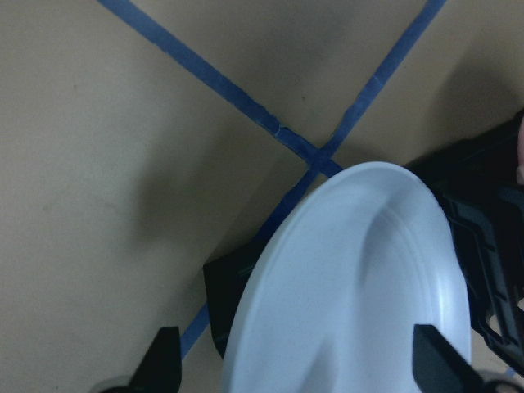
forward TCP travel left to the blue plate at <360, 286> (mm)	51
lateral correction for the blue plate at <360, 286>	right
